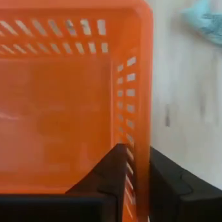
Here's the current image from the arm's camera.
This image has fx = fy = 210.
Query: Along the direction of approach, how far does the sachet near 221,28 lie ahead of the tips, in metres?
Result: Still 0.05m.
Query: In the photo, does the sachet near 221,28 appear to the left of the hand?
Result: Nope.
